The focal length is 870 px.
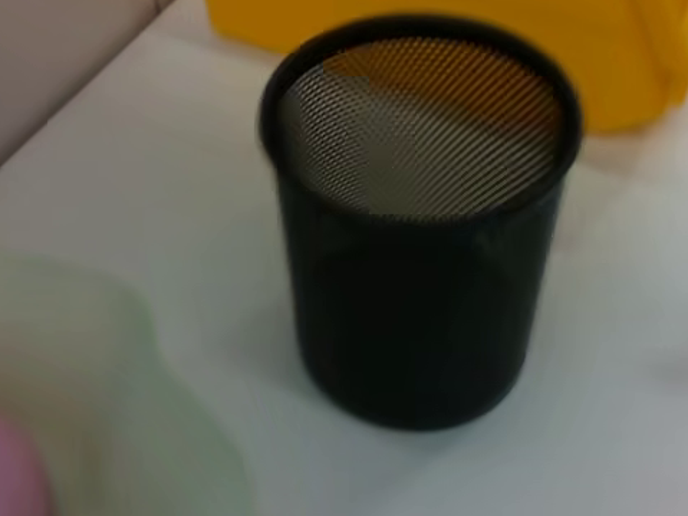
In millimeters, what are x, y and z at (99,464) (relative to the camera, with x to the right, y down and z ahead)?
(-72, 61, 259)

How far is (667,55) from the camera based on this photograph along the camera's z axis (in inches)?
12.15

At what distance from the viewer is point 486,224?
0.207 metres

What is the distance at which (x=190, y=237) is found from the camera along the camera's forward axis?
0.340 metres

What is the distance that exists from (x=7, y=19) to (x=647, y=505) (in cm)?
29.3

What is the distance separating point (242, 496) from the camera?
227 millimetres

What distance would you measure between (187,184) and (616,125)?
0.173 metres

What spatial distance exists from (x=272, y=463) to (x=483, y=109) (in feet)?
0.420

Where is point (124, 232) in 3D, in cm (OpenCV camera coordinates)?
(-8.7, -1.0, 34.3)

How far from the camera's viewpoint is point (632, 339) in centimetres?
30.5

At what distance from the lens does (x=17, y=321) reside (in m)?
0.267

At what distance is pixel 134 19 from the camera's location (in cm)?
42.3

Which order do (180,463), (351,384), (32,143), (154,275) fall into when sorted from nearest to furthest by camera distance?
(180,463), (351,384), (154,275), (32,143)

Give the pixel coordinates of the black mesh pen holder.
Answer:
[417,253]

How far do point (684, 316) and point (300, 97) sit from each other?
0.519 feet

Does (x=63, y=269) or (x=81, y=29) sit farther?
(x=81, y=29)

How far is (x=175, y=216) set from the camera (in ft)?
1.140

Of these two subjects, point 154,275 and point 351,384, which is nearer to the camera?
point 351,384

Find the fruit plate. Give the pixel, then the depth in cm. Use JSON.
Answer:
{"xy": [138, 469], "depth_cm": 24.8}
